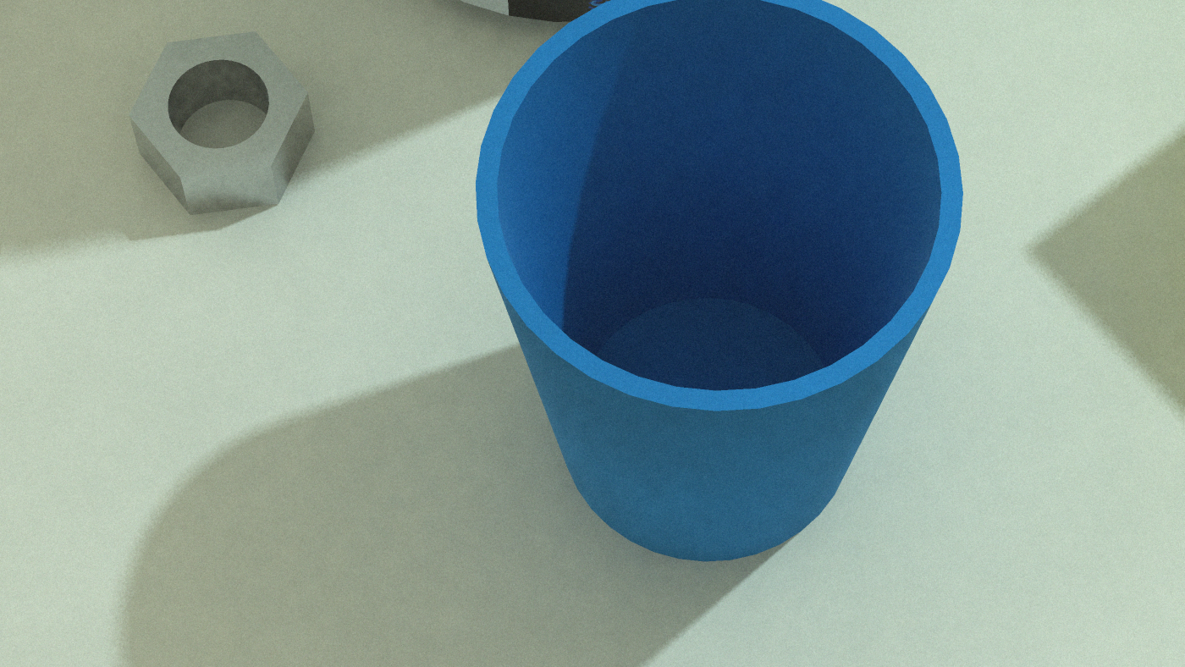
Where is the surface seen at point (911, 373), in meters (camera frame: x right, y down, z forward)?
(0.052, 0.007, 0.540)

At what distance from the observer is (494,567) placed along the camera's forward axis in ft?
1.726

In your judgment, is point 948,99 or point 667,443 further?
point 948,99

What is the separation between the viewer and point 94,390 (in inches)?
21.26

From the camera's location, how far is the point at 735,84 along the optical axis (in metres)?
0.492

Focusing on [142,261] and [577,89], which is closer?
[577,89]

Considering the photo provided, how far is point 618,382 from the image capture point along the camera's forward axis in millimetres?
449

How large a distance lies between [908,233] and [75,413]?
14.4 cm

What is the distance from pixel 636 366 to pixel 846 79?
0.251 ft

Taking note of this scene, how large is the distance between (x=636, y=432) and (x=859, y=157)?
0.058 metres

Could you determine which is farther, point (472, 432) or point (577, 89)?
point (472, 432)

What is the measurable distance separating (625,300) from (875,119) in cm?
6.9

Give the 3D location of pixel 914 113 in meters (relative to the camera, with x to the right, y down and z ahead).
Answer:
(0.045, -0.031, 0.468)

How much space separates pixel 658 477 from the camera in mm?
484

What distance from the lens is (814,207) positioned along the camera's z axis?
0.509 m

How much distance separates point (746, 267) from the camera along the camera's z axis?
0.532 metres

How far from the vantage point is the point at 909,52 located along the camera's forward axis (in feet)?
1.854
